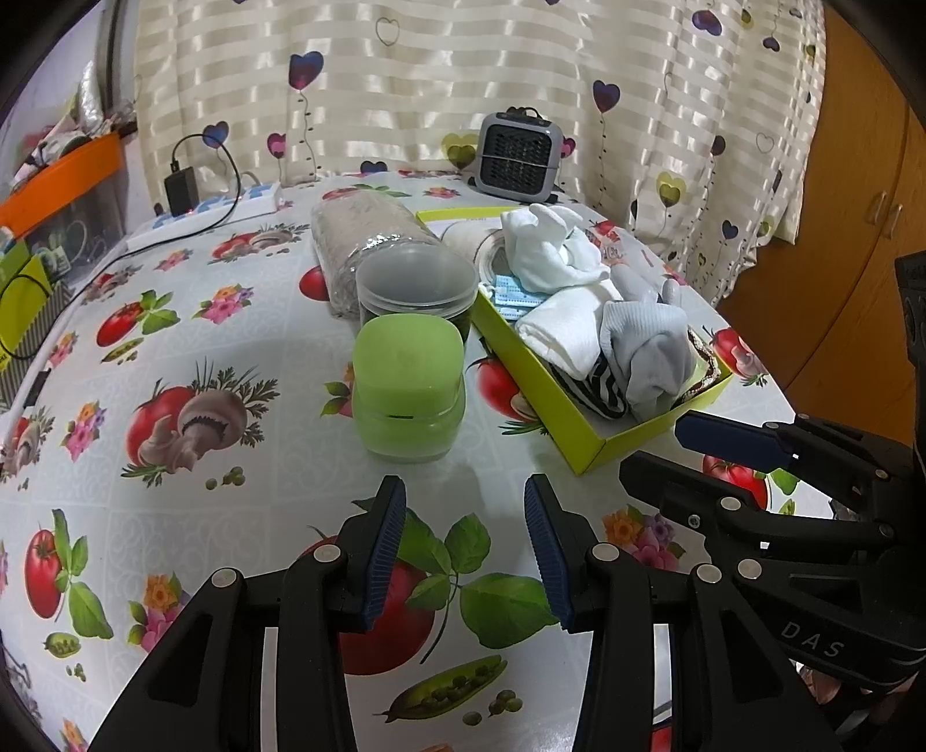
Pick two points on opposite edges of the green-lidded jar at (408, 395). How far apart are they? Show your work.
Actual size ≈ 7.0 cm
Edge pixels: (408, 313), (408, 461)
Size in the image = 461 − 313 = 148 px
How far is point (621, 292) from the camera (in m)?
0.192
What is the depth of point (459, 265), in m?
0.201
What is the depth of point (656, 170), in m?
0.524
